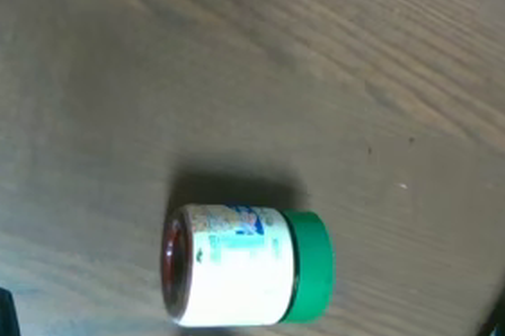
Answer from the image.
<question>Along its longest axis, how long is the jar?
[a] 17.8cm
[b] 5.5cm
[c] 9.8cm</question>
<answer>[c] 9.8cm</answer>
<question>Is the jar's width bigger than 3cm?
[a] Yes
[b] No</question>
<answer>[a] Yes</answer>
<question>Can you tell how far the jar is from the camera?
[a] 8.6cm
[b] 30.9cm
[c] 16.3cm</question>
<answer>[b] 30.9cm</answer>
